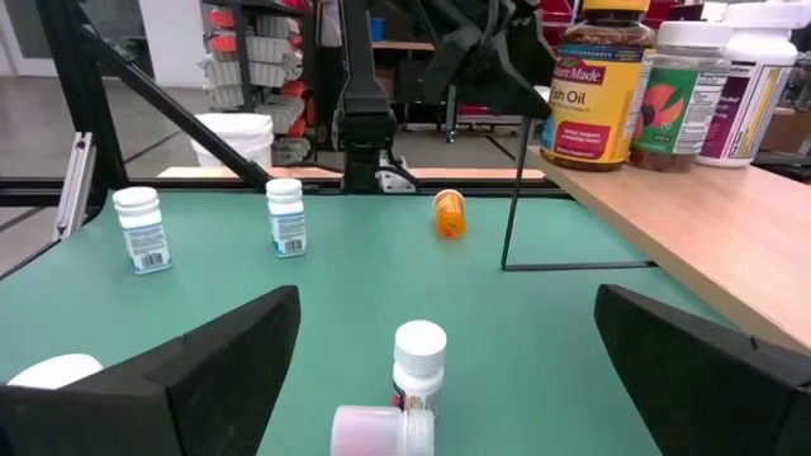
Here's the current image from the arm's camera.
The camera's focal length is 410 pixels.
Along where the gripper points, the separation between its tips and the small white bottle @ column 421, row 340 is 12.9 centimeters.
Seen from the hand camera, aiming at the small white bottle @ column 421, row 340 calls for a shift down.
